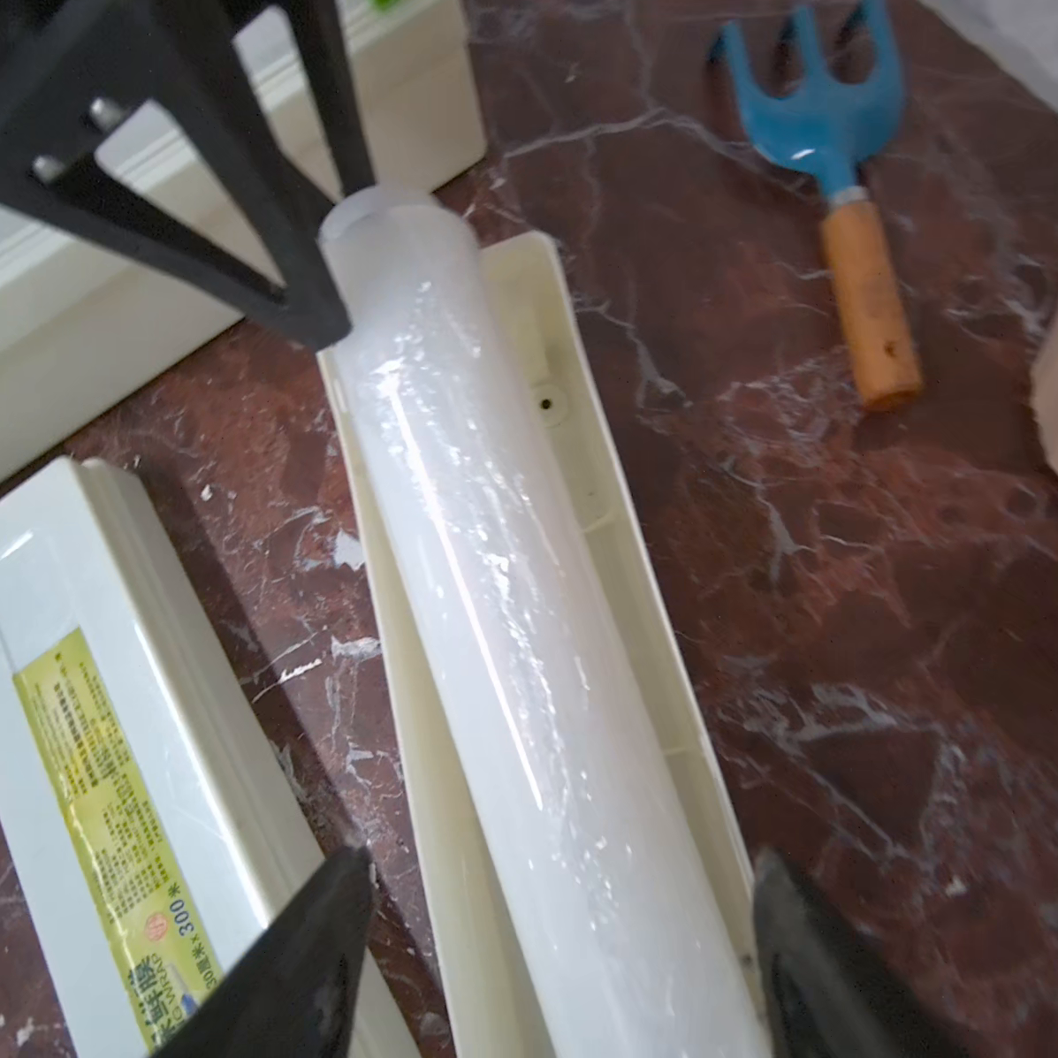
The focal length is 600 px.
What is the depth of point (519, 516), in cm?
15.6
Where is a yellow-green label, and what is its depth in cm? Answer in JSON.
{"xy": [151, 923], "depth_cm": 19.8}
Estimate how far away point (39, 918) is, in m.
0.203
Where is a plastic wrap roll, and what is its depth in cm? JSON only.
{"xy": [582, 817], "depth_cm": 14.6}
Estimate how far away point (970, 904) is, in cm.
20.0
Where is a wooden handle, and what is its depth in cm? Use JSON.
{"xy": [852, 234], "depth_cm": 24.3}
